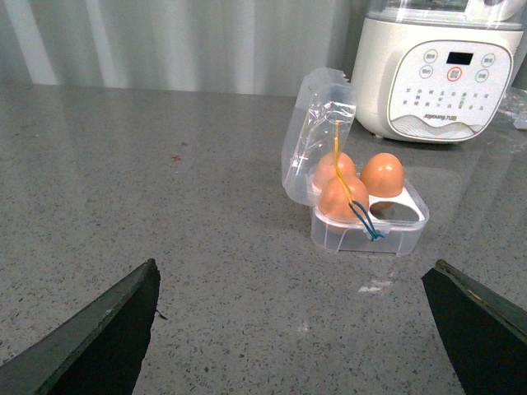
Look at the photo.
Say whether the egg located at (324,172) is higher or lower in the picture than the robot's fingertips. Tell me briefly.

In the picture, the egg located at (324,172) appears higher than the robot's fingertips.

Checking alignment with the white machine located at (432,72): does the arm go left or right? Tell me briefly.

right

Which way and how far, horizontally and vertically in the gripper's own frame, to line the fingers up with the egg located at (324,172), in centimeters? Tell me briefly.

It's 4.2 centimetres to the right and 4.3 centimetres down.

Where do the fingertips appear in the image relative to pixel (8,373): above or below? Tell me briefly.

In the image, the fingertips are above pixel (8,373).

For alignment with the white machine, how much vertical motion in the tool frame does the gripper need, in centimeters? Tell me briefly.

Shift 0.5 centimetres up to line up.

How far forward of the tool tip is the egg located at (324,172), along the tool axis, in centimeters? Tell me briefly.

Approx. 16.6 centimetres.

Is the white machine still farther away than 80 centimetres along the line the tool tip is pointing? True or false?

False.

